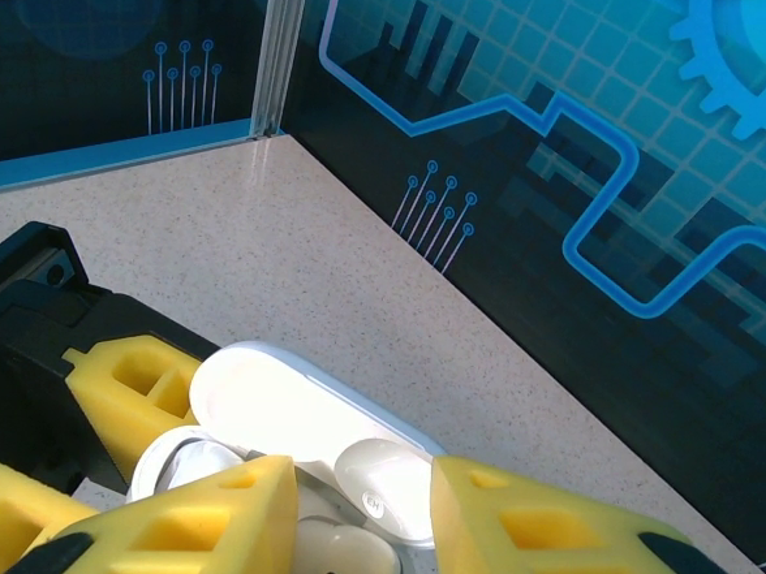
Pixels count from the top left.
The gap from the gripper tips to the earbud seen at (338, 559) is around 0.6 inches.
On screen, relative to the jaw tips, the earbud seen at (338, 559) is lower.
